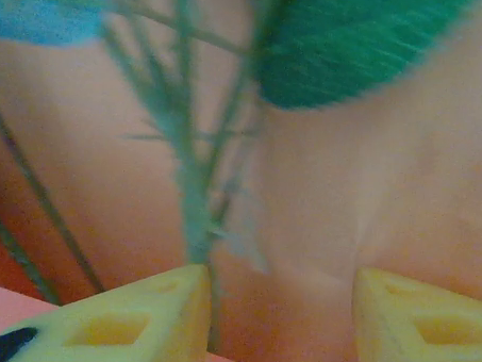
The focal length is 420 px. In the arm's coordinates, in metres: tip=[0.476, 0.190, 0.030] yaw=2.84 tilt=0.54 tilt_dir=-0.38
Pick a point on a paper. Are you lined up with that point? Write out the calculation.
Paper: pixel (439, 166)
Spot straight below the gripper: (309, 254)
Gap right in the picture: about 0.027 m
Gap up in the picture: about 0.032 m
Picture right, in the arm's axes = (cos(yaw), sin(yaw)) = (cos(2.84), sin(2.84)) = (-0.955, 0.297)
Picture up, in the arm's axes = (-sin(yaw), cos(yaw)) = (-0.297, -0.955)
Move = gap right * picture right + gap up * picture up = 0.027 * (-0.955, 0.297) + 0.032 * (-0.297, -0.955) = (-0.035, -0.023) m
New position = tip + move = (0.476, 0.190) + (-0.035, -0.023) = (0.441, 0.167) m
Distance to move = sqrt((-0.035)^2 + (-0.023)^2) = 0.042 m
Lined up (within 0.02 m)? 0.042 >= 0.02, so no
